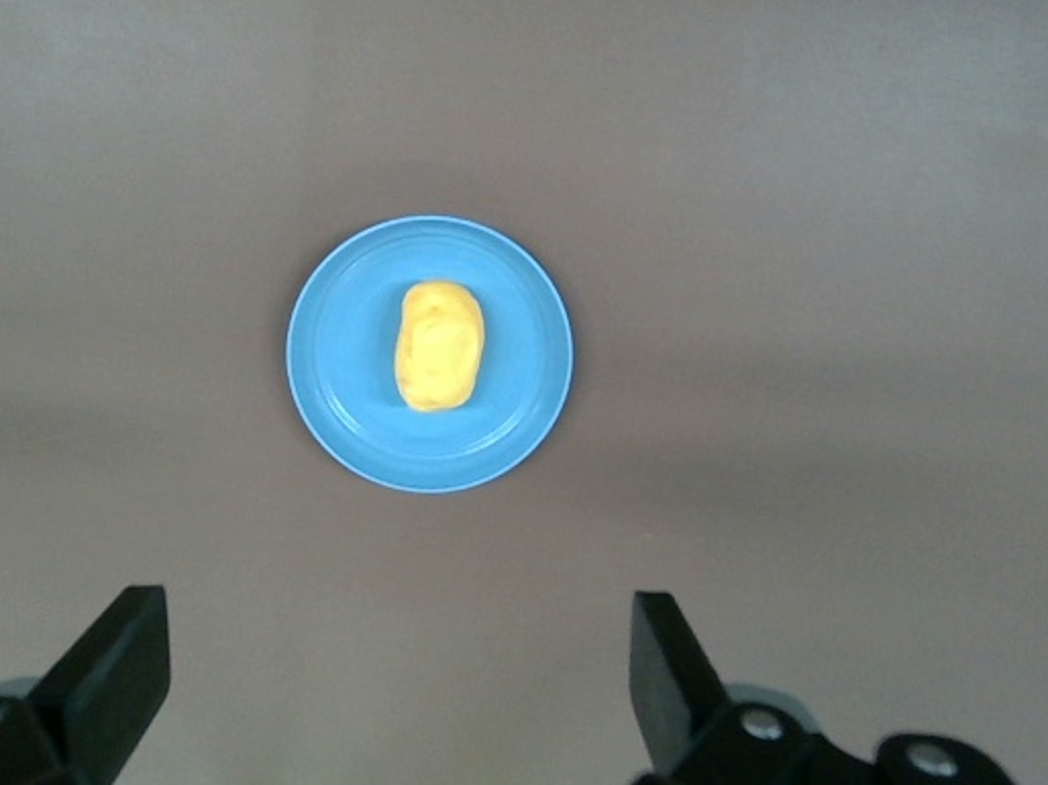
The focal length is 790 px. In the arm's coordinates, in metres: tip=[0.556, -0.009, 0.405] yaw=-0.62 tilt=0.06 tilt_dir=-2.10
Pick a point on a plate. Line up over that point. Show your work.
Plate: pixel (343, 329)
Where the gripper would land: (434, 317)
Offset right in the picture ~ -0.066 m
Offset up in the picture ~ -0.014 m
Picture right, in the arm's axes = (cos(yaw), sin(yaw)) = (cos(-0.62), sin(-0.62)) = (0.814, -0.581)
Picture up, in the arm's axes = (-sin(yaw), cos(yaw)) = (0.581, 0.814)
Move = offset right * picture right + offset up * picture up = -0.066 * (0.814, -0.581) + (-0.014) * (0.581, 0.814) = (-0.062, 0.027) m
New position = tip + move = (0.556, -0.009) + (-0.062, 0.027) = (0.494, 0.018) m
Length of the move = sqrt((-0.062)**2 + 0.027**2) = 0.068 m
Already lined up (within 0.02 m)? 0.068 >= 0.02, so no
